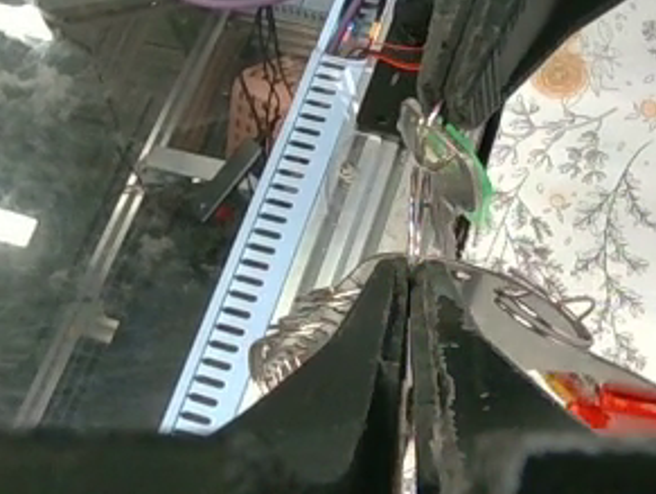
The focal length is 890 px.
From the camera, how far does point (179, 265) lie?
0.569 metres

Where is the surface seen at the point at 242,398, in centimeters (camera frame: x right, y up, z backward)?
(-4.8, -8.7, -53.0)

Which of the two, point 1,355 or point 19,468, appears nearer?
point 19,468

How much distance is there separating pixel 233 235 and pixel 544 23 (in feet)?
1.392

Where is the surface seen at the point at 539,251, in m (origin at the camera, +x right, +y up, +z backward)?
(0.131, -0.003, -0.538)

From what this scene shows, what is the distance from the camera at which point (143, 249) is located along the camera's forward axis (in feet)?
1.894

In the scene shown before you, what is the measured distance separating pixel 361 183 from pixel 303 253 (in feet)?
0.196

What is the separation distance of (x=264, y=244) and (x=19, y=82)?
227mm

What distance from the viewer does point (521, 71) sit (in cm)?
16.1

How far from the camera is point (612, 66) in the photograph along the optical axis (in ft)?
1.906

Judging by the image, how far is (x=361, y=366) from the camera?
99 mm

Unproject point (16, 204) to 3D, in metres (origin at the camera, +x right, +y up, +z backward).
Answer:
(-0.203, 0.030, -0.603)

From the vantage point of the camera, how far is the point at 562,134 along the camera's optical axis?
56.6cm

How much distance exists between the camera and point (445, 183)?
0.151m

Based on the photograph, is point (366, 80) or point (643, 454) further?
point (366, 80)

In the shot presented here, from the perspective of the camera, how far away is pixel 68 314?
0.567 metres

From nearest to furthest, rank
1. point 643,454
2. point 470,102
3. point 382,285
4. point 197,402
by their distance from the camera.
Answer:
point 643,454, point 382,285, point 470,102, point 197,402

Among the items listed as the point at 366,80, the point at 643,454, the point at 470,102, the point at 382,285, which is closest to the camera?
the point at 643,454

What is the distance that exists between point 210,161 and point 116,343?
0.132m

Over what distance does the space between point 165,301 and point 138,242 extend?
45 mm

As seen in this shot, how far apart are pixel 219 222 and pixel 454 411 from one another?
0.499 meters

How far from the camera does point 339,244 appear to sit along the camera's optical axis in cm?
55.9
